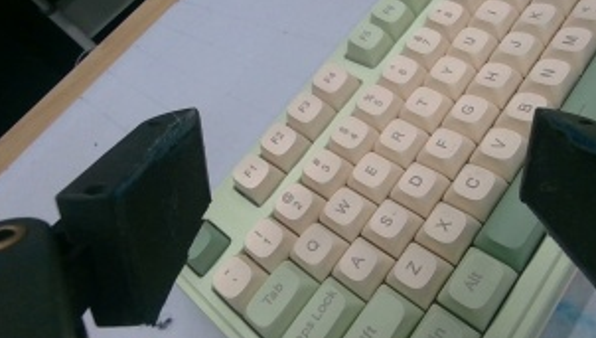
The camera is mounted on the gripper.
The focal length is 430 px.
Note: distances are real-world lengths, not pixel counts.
The direct distance between the spot at pixel [421, 74] and the spot at pixel [279, 297] works out to 0.11 m.
The camera depth at the spot at pixel [421, 74] is 0.19 m.
Checking the spot at pixel [62, 244] against the spot at pixel [279, 297], the one with less depth is the spot at pixel [62, 244].
The range from the camera to the spot at pixel [458, 109] is 0.17 m.
